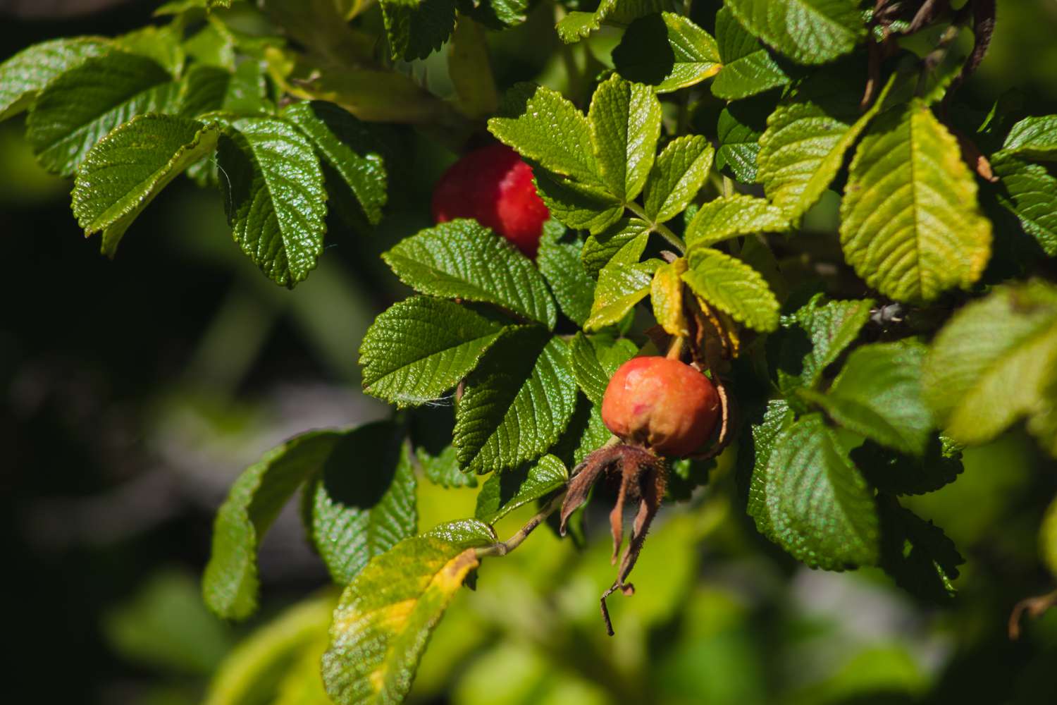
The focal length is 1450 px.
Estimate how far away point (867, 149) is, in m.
0.27
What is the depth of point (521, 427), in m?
0.30
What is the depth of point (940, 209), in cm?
26.4
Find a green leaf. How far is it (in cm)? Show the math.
Position in the image: (912, 209)
Opposite edges: (898, 109), (927, 299)
Apparent span = √((927 - 898)² + (299 - 109)²) = 192 px
True span ≈ 3.5 cm
Depth = focal length × true span / apparent span = 1450 × 3.5 / 192 = 26.4 cm
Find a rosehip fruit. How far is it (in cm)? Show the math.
Position in the image: (492, 196)
Opposite edges: (447, 170), (542, 223)
Apparent span = √((542 - 447)² + (223 - 170)²) = 109 px
True span ≈ 2.6 cm
Depth = focal length × true span / apparent span = 1450 × 2.6 / 109 = 34.6 cm
